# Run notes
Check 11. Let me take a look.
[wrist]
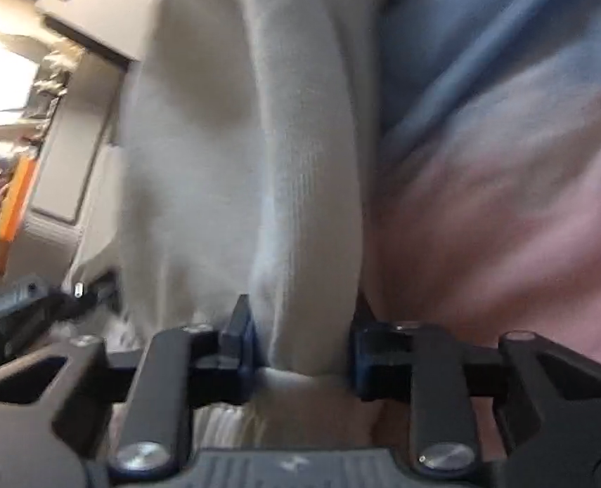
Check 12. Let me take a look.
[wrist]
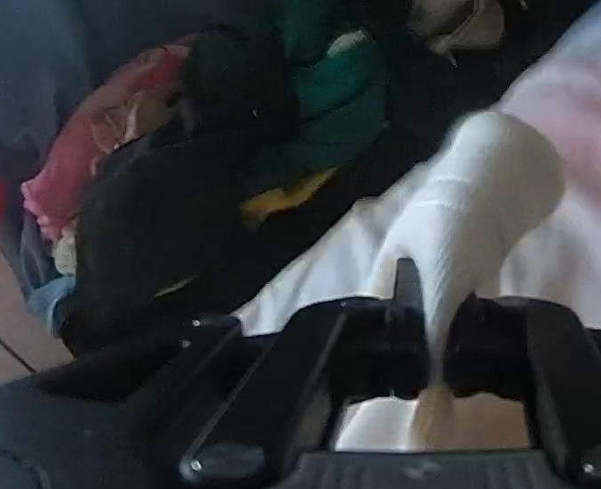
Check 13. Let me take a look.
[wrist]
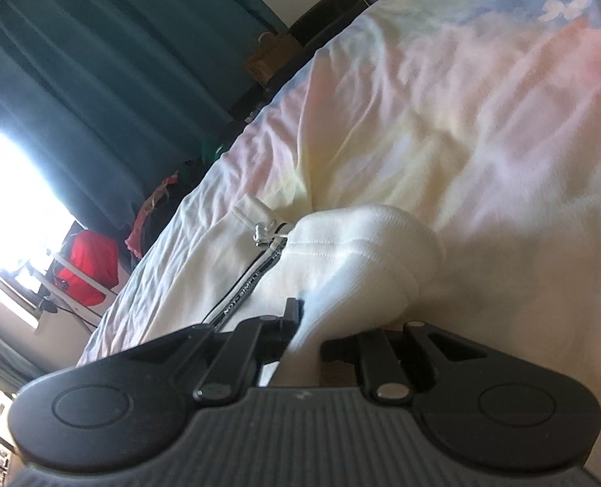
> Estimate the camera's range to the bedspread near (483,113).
~17.2 centimeters
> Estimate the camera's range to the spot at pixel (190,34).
~129.2 centimeters
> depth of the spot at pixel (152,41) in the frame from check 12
~128.3 centimeters
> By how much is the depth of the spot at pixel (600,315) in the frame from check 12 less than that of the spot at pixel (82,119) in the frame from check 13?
85.0 centimeters
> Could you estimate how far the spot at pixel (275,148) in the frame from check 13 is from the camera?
~38.4 centimeters
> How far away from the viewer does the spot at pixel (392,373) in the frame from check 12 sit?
~9.5 centimeters
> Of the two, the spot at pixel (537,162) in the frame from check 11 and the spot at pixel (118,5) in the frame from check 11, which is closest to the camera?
the spot at pixel (537,162) in the frame from check 11
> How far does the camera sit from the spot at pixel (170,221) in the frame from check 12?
~87.6 centimeters
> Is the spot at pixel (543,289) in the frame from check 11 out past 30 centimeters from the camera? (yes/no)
no
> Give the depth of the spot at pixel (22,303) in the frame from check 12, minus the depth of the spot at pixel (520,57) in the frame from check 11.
104.6 centimeters
